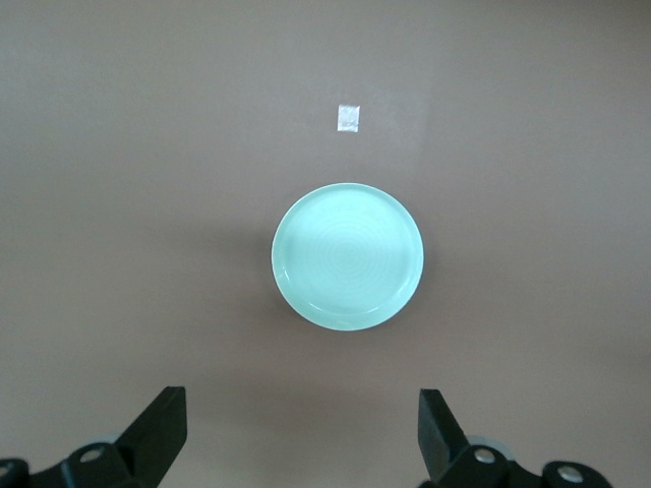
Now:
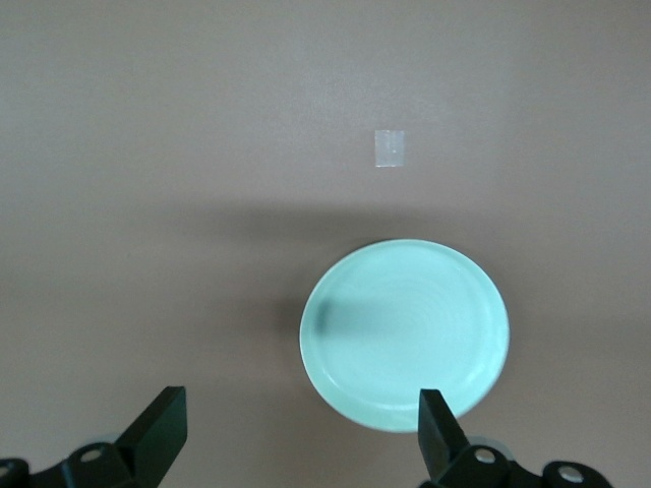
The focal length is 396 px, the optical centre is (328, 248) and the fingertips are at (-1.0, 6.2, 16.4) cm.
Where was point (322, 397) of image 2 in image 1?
[288, 303]
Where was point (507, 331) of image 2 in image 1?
[422, 259]
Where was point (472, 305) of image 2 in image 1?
[399, 237]
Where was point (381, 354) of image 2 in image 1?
[332, 274]
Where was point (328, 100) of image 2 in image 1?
[307, 80]
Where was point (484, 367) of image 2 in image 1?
[406, 285]
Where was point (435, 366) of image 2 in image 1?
[371, 284]
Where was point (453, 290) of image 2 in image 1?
[385, 224]
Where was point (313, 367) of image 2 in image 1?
[283, 283]
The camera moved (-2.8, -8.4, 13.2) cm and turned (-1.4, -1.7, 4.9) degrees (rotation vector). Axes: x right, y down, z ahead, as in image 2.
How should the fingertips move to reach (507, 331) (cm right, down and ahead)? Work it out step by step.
In image 1: (422, 259)
Lens distortion: small
Corrected for the turn = (422, 259) rotated by (1.4, 1.7, -4.9) degrees = (435, 241)
Parallax in y = 241 - 331 = -90 px
Pixels from centre = 241 - 248 = -7 px
Depth = (focal length × move down - pixels from centre × move ahead) / parallax = (396 × (-8.4) - (-7) × 13.2) / (-90) = (-3326.4 - (-92.4)) / (-90) = -3234 / (-90) = 35.9 cm
Right of the camera ≈ 16.4 cm
Down from the camera ≈ 7.7 cm
Offset = (right, down, depth) - fingertips = (16.4, 7.7, 35.9) - (-1.0, 6.2, 16.4) = (17.4, 1.5, 19.5) cm
Between the fingers? no
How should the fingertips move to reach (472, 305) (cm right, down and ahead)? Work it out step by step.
In image 1: (399, 237)
Lens distortion: small
Corrected for the turn = (399, 237) rotated by (1.4, 1.7, -4.9) degrees = (410, 221)
Parallax in y = 221 - 305 = -84 px
Pixels from centre = 221 - 248 = -27 px
Depth = (focal length × move down - pixels from centre × move ahead) / parallax = (396 × (-8.4) - (-27) × 13.2) / (-84) = (-3326.4 - (-356.4)) / (-84) = -2970 / (-84) = 35.4 cm
Right of the camera = (x - centre x) × depth / focal length = (472 - 328) × 35.4 / 396 = 12.9 cm
Down from the camera = (y - centre y) × depth / focal length = (305 - 248) × 35.4 / 396 = 5.1 cm
Offset = (right, down, depth) - fingertips = (12.9, 5.1, 35.4) - (-1.0, 6.2, 16.4) = (13.9, -1.1, 19.0) cm
Between the fingers? no
